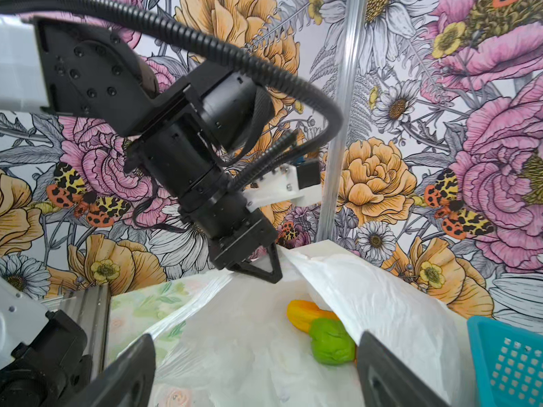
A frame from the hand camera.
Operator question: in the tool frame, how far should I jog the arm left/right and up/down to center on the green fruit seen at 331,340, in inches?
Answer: 5.2 in right / 10.4 in down
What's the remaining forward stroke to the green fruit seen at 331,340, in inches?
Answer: 7.7 in
